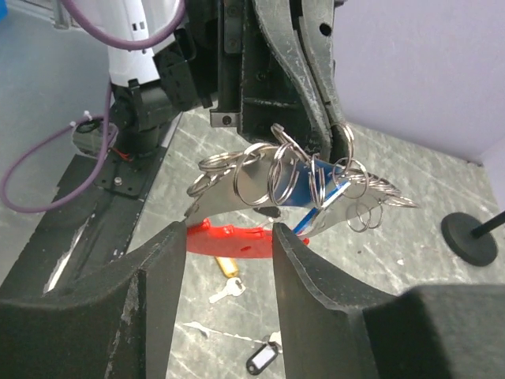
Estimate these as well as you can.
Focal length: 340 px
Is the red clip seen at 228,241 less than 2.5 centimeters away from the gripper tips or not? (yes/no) Yes.
